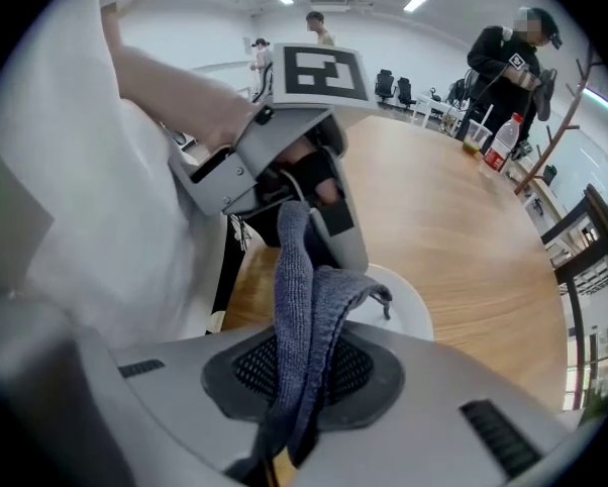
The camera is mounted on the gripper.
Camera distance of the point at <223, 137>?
Its depth is about 0.098 m.
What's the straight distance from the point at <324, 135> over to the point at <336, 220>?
It's about 0.058 m.
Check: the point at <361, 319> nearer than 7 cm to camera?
No.
